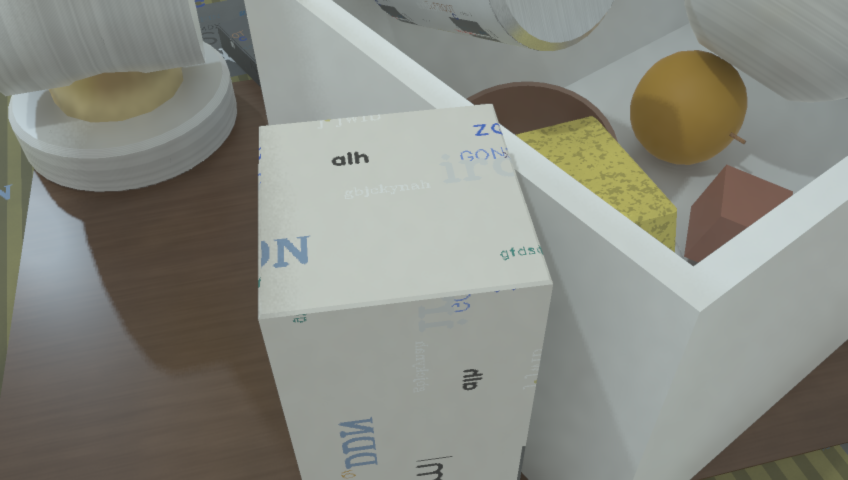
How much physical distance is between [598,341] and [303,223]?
11.0 centimetres

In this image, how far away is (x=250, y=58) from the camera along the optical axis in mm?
557

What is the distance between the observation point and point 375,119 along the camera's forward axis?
0.229 metres

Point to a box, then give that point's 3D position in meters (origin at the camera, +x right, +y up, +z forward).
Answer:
[400, 295], at (-0.006, -0.013, 0.183)

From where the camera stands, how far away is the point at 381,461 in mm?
237

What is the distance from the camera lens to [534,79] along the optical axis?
52.9cm

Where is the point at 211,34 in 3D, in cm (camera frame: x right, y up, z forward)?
(-16.9, 16.4, 61.9)

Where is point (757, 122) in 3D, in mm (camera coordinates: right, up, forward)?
(227, 80, 528)

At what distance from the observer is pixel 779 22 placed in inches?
14.88

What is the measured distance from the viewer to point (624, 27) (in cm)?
56.0

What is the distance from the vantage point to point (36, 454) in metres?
0.368

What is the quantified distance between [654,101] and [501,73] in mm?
100

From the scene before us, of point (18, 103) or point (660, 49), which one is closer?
point (18, 103)

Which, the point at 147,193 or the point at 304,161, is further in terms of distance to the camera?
the point at 147,193

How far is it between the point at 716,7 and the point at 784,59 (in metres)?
0.043

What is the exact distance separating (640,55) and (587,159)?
10.95 inches

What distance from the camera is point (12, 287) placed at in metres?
0.440

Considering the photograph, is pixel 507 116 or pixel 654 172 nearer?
pixel 507 116
